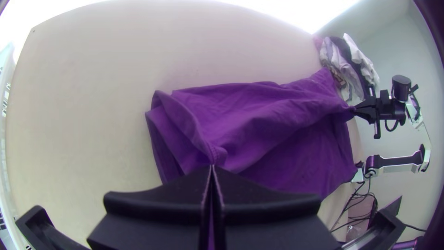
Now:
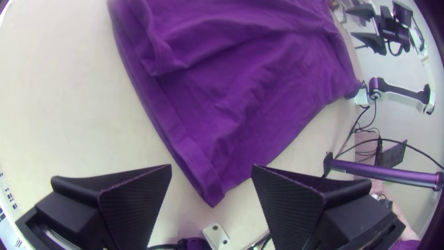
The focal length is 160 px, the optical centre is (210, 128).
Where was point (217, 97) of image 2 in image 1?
hidden
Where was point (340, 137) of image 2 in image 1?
[333, 217]
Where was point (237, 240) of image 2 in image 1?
out of view
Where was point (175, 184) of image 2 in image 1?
out of view
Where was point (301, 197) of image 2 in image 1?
on the gripper
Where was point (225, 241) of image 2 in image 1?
out of view
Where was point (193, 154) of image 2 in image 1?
out of view
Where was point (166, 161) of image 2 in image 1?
out of view
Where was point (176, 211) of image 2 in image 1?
out of view
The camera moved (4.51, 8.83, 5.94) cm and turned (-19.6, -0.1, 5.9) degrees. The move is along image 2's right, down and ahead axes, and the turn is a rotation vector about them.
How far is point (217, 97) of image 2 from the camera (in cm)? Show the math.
Match in image 1: hidden, so can't triangulate
Depth ≈ 18.5 cm
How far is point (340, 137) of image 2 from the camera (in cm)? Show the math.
Match in image 1: (333, 217)
Lens distortion: too large to triangulate
Depth ≈ 33.8 cm
